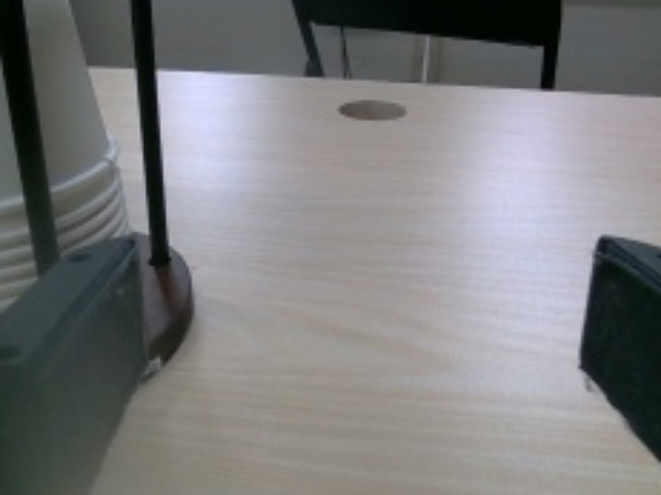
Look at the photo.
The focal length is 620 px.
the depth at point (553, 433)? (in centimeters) 18.1 centimeters
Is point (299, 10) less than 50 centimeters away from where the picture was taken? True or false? false
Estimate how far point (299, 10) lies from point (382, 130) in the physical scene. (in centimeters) 72.8 centimeters
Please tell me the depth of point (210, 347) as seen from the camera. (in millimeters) 212 millimeters
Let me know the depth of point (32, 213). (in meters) 0.156 meters
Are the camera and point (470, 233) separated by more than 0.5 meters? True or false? false
